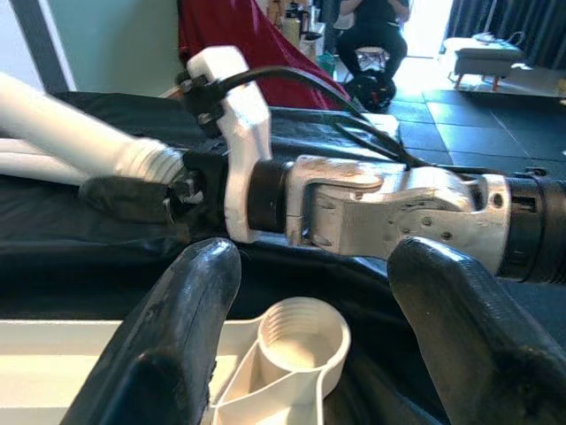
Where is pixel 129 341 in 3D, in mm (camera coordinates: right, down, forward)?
(-27, 22, 61)

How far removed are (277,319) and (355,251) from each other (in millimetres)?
81

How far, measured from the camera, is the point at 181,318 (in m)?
0.064

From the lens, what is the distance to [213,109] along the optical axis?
0.210 metres

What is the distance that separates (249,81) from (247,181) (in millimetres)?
60

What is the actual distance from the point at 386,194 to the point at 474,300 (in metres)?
0.137

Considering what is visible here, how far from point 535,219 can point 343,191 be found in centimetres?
10.0

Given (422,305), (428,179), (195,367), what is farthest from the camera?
(428,179)

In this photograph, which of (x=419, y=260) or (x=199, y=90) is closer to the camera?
(x=419, y=260)

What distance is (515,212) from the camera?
0.184 metres

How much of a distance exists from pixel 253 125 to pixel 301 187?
0.160 feet

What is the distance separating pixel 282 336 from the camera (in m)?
0.262

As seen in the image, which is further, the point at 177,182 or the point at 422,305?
the point at 177,182

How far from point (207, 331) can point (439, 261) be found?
54mm

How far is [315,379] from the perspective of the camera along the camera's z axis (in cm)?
21.9

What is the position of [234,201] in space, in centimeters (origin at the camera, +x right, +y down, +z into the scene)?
(-3.3, -0.7, 22.2)

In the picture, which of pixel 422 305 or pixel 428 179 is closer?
pixel 422 305

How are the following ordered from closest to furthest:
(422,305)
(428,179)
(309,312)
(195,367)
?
(195,367) → (422,305) → (428,179) → (309,312)

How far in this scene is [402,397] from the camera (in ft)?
0.741

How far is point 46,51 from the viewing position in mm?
813

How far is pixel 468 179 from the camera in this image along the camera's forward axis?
0.206 m

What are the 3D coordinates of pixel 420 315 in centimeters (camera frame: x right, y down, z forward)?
(3.3, 2.5, 8.7)

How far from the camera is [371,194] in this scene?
0.669 feet
